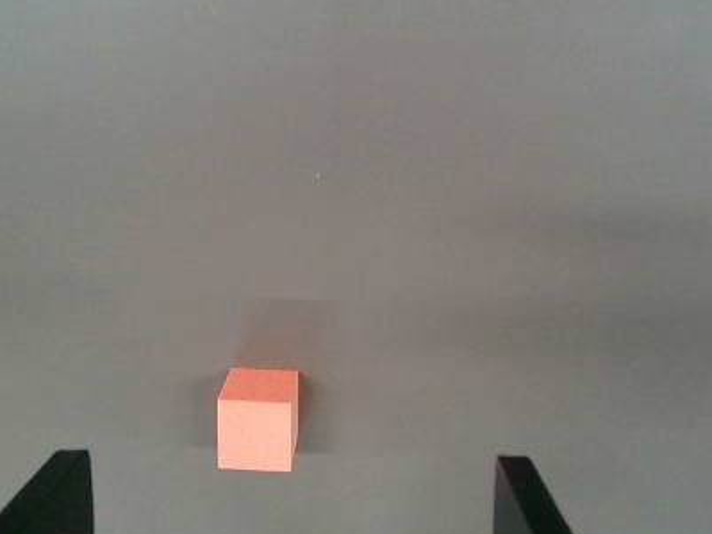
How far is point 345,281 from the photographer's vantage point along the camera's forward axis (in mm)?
587

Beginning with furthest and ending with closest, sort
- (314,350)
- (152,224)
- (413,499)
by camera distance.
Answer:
(413,499)
(314,350)
(152,224)

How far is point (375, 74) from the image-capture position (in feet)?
1.74

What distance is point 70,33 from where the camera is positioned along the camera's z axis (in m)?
0.52

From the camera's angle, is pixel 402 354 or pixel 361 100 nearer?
pixel 361 100

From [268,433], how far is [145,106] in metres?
0.28

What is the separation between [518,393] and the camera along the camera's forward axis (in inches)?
24.47

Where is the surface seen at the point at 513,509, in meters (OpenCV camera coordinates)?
(0.030, 0.046, 0.135)

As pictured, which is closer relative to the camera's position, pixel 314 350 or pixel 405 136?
pixel 405 136

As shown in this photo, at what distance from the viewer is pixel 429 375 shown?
616mm

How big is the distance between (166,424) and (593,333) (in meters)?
0.39

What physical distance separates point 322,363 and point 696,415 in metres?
0.34

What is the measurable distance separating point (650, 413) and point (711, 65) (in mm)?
304

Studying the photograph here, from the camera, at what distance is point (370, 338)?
605mm

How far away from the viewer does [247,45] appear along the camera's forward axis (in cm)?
52.4

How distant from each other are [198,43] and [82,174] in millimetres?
145

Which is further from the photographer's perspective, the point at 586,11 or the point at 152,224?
the point at 152,224

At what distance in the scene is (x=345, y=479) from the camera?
2.137 ft

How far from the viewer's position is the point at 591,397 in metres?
0.62

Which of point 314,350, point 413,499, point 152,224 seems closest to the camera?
point 152,224

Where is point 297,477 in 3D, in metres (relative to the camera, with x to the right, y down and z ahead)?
(-0.054, 0.194, 0.651)

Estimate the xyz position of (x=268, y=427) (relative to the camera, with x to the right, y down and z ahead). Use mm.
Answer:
(-71, 130, 571)

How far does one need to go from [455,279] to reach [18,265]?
372 mm
